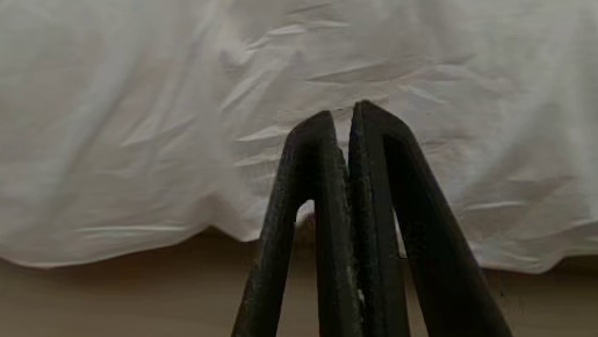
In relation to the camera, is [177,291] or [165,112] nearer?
[165,112]

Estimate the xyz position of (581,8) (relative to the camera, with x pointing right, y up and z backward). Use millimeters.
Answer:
(206, 117, -561)

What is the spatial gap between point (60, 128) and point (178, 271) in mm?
347

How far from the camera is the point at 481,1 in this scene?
0.565 metres

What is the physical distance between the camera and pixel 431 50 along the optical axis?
0.593 m

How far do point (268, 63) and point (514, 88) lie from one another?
20.2cm

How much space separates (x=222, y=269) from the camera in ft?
3.211

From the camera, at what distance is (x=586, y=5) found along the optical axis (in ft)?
1.838

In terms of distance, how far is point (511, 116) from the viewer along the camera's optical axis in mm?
599

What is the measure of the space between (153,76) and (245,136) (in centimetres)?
9.8

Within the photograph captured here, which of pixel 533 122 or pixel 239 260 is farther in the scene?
pixel 239 260

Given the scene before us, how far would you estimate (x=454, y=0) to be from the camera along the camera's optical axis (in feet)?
1.861

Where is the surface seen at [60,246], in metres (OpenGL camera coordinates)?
(-0.239, -0.079, -0.761)

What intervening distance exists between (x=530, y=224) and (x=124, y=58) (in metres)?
0.379

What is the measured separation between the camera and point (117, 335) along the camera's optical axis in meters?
0.917

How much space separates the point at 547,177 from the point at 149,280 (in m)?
0.538

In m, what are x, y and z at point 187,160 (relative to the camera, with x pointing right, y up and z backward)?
(-0.100, 0.007, -0.680)

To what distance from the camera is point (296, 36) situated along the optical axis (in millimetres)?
631

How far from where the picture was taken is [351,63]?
62.5 centimetres

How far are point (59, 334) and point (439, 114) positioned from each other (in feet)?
1.840
